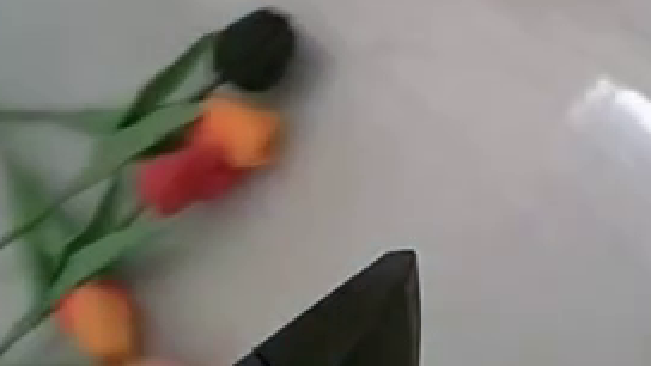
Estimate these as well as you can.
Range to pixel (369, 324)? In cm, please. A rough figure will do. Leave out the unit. 8
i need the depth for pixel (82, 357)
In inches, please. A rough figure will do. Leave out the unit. 18
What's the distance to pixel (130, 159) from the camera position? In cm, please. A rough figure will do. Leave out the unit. 44
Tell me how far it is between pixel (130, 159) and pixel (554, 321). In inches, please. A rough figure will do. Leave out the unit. 9
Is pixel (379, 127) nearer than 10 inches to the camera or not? no
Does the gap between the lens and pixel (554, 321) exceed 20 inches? no
